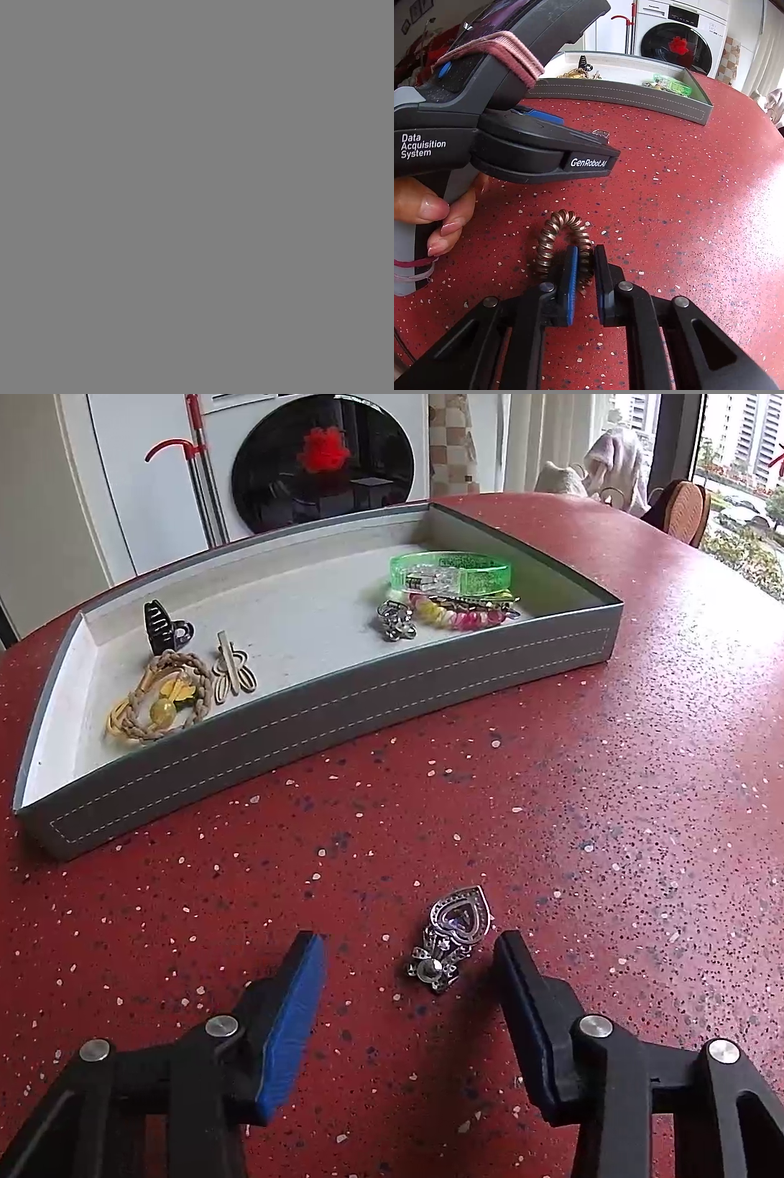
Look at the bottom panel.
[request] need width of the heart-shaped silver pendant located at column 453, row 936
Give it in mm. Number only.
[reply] 16
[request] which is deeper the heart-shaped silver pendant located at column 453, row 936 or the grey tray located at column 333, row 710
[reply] grey tray
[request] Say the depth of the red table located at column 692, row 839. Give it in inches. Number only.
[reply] 5.9
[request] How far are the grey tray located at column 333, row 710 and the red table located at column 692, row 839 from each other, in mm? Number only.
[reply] 149
